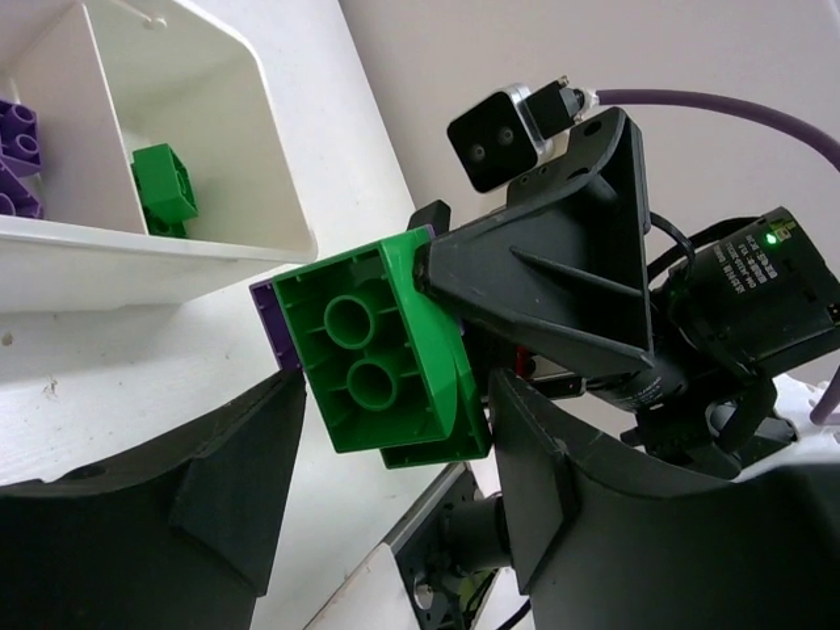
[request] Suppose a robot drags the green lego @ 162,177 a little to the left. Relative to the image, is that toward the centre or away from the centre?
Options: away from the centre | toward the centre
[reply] away from the centre
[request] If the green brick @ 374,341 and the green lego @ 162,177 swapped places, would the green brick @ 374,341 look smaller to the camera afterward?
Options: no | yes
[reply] yes
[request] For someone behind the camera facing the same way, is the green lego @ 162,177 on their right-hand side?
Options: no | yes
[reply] no
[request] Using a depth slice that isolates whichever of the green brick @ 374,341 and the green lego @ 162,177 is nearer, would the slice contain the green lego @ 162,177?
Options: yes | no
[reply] no
